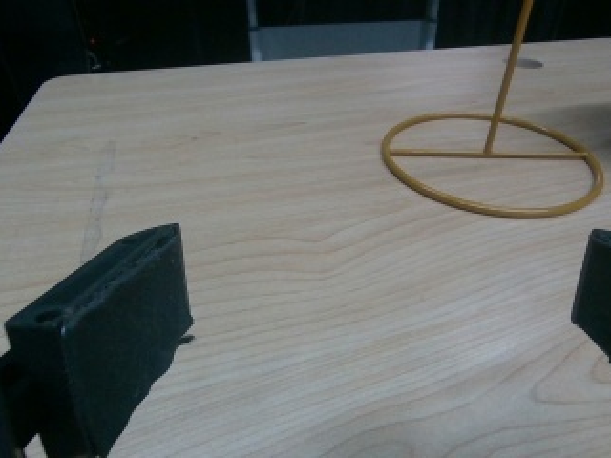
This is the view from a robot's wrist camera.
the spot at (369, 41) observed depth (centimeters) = 175.1
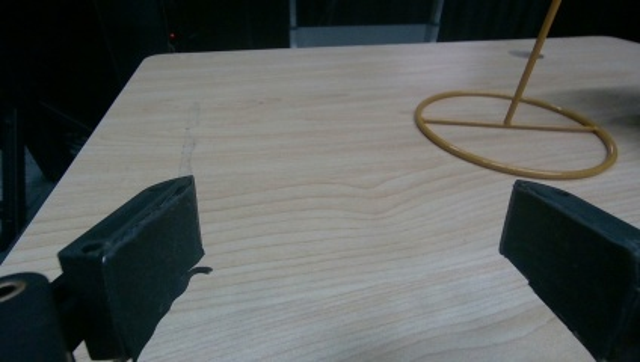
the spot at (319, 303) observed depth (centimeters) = 14.7
